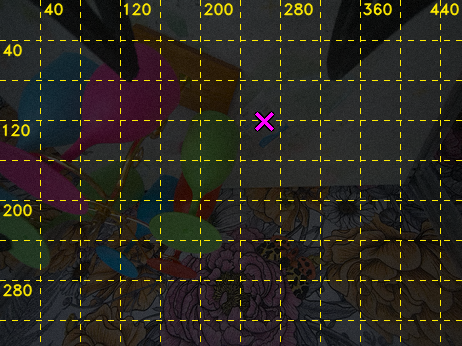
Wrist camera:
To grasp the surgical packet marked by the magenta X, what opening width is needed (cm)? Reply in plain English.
About 10.9cm, judging by the image.

